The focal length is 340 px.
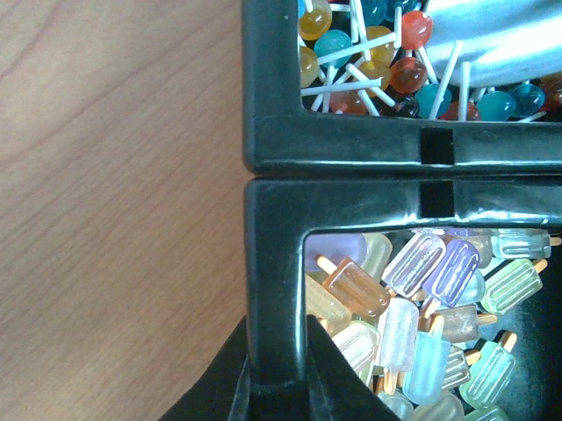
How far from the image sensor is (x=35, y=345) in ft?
0.396

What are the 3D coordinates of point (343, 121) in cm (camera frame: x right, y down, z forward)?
(1.2, -1.7, 6.3)

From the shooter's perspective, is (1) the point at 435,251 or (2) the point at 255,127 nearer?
(2) the point at 255,127

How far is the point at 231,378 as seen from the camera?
0.061 metres

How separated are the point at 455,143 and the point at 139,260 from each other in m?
0.111

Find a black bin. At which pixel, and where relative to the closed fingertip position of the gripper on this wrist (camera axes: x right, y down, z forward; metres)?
(275, 254), offset (-0.001, -0.027, -0.035)

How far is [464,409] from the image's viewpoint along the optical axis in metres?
0.143

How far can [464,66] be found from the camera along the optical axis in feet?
0.450

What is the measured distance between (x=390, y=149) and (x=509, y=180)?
0.087 feet

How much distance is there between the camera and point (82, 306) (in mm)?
124

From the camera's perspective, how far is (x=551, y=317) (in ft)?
0.511

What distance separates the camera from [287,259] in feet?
0.199

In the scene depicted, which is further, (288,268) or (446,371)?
(446,371)

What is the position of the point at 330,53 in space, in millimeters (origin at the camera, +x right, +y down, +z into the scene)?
(20, -61, 132)

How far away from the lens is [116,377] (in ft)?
0.408

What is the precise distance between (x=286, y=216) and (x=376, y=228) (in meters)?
0.018

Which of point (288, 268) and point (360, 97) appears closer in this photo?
point (288, 268)

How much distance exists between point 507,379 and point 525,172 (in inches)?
4.95
